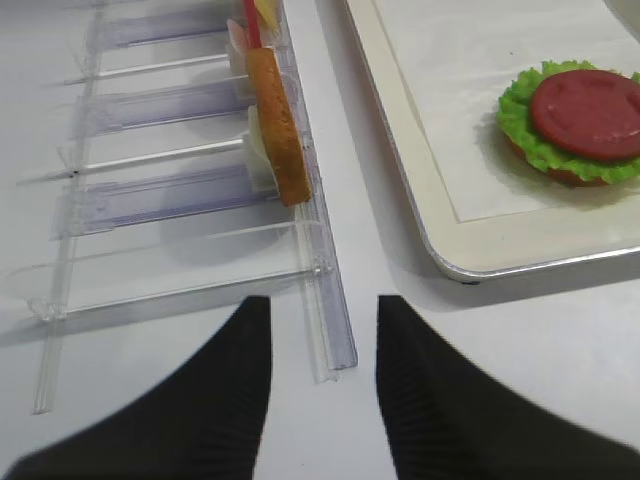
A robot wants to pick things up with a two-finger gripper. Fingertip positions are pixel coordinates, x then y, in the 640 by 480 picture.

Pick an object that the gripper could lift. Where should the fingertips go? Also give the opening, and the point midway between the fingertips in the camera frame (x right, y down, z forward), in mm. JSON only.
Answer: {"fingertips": [[230, 105], [322, 135]], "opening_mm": 64, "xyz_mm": [-28, -59, 297]}

